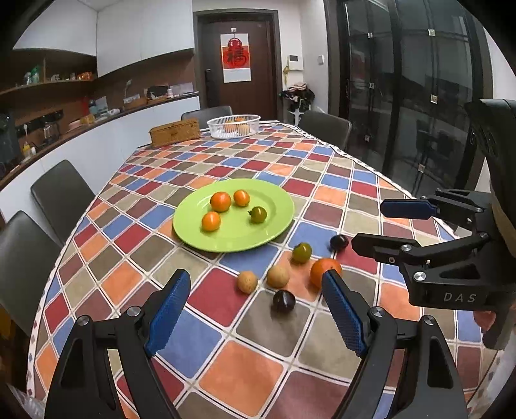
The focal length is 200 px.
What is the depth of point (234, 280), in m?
0.26
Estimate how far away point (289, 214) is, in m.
0.33
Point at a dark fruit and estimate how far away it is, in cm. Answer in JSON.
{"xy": [283, 300], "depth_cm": 20.5}
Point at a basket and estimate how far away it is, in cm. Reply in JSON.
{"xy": [233, 125], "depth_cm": 77.8}
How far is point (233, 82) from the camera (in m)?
1.98
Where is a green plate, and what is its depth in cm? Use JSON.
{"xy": [237, 234], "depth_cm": 32.1}
